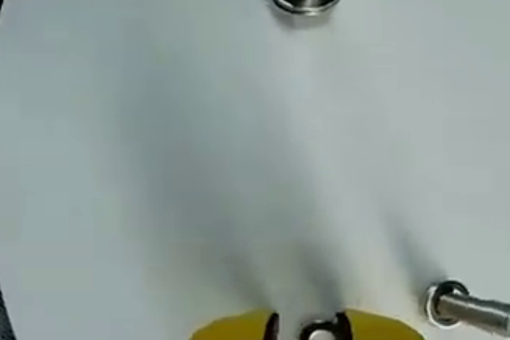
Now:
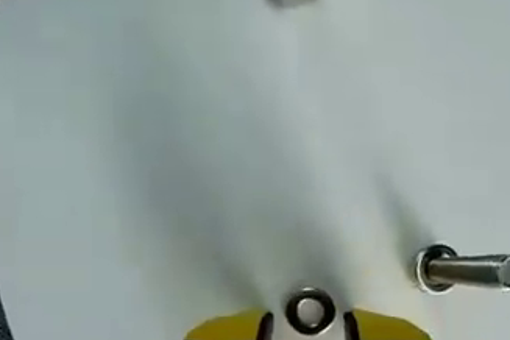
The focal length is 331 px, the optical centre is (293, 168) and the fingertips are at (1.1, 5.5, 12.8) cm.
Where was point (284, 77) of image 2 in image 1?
[295, 104]
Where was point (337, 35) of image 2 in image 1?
[351, 59]
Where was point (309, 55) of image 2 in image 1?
[322, 81]
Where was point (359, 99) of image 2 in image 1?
[372, 127]
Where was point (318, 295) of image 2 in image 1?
[329, 326]
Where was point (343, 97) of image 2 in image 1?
[356, 126]
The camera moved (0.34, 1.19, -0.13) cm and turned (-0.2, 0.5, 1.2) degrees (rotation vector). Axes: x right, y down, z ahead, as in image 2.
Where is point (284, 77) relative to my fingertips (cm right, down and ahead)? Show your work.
Match in image 1: (295, 104)
Lens distortion: too large to triangulate
Depth by eye ≈ 14.5 cm
Right of the camera = (x − centre x) × depth / focal length = (284 − 293) × 14.5 / 331 = -0.4 cm
Down from the camera = (y − centre y) × depth / focal length = (77 − 168) × 14.5 / 331 = -4.0 cm
From the fingertips = (right, down, depth) − fingertips = (-0.4, -4.0, 14.5) − (1.1, 5.5, 12.8) = (-1.5, -9.5, 1.7) cm
Between the fingers? no
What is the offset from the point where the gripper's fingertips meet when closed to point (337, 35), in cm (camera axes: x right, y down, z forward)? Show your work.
Match in image 1: (351, 59)
Lens distortion: too large to triangulate
Depth by eye ≈ 15.2 cm
Right of the camera ≈ 2.2 cm
Down from the camera ≈ -6.6 cm
From the fingertips = (right, down, depth) − fingertips = (2.2, -6.6, 15.2) − (1.1, 5.5, 12.8) = (1.1, -12.1, 2.4) cm
Between the fingers? no
